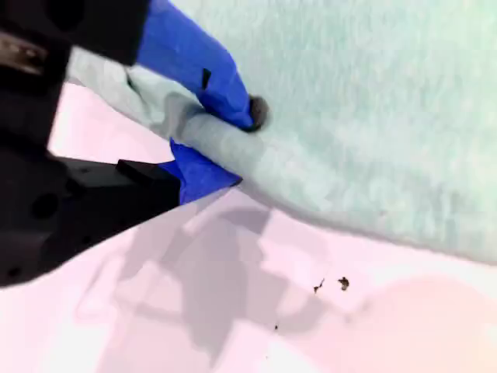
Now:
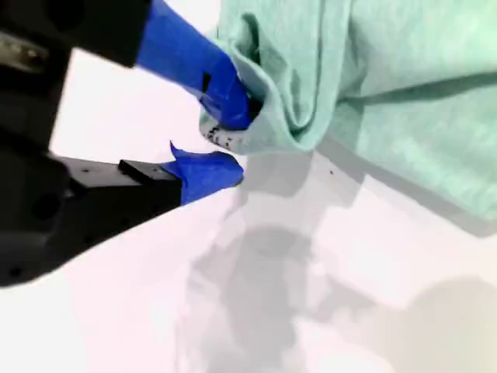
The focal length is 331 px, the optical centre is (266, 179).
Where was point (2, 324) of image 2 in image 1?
out of view
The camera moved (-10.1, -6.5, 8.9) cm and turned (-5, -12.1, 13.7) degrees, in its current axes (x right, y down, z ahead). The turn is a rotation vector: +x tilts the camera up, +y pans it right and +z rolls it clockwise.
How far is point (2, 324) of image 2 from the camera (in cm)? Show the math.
In image 1: out of view, so can't triangulate
Estimated depth ≈ 26.1 cm
